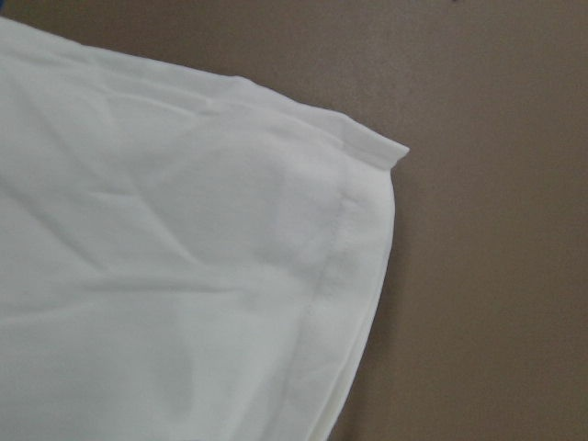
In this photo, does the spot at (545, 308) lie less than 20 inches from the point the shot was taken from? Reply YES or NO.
YES
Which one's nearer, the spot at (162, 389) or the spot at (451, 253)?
spot at (162, 389)
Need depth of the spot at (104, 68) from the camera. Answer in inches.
6.3
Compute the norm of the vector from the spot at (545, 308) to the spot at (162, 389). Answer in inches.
7.2
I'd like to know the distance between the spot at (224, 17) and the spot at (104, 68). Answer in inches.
2.2
